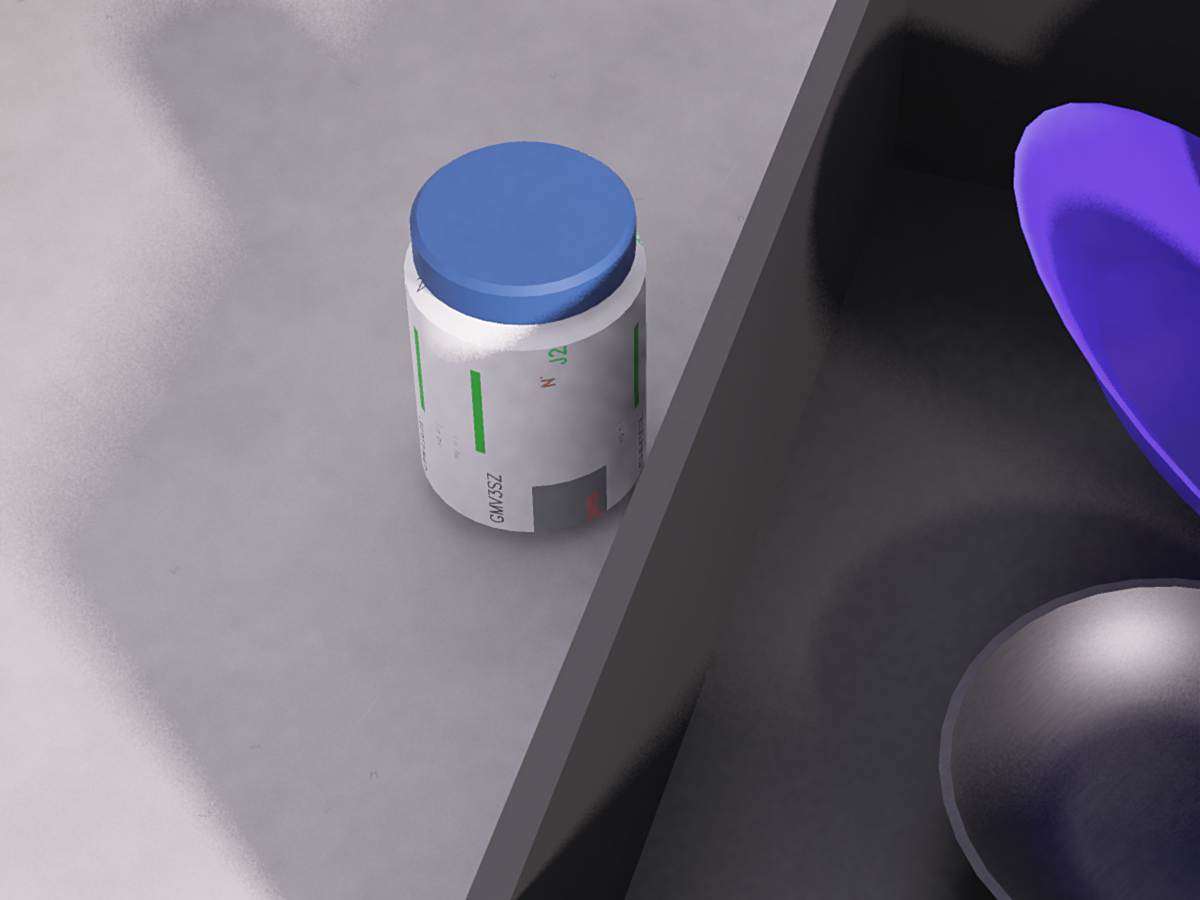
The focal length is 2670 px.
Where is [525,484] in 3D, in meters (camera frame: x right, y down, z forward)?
(-0.021, 0.010, 0.768)

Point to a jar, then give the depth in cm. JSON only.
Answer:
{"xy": [528, 335], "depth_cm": 72.7}

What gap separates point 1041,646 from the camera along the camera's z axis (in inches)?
28.65

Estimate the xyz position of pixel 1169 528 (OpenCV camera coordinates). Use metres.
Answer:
(0.168, 0.023, 0.785)

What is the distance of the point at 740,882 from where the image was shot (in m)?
0.70

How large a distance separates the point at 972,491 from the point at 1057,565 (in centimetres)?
3.6

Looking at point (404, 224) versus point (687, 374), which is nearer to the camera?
point (687, 374)

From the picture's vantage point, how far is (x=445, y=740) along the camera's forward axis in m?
0.74

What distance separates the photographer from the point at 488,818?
28.49 inches

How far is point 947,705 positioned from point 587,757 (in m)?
0.17

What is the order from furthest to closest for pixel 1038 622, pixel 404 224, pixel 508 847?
1. pixel 404 224
2. pixel 1038 622
3. pixel 508 847

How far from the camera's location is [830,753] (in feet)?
2.40

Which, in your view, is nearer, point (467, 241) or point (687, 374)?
point (687, 374)

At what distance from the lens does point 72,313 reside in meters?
0.86

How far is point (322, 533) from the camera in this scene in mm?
793

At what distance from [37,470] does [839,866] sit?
0.28 meters

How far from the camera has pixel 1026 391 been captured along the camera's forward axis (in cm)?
82.3

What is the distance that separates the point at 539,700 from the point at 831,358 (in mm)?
158
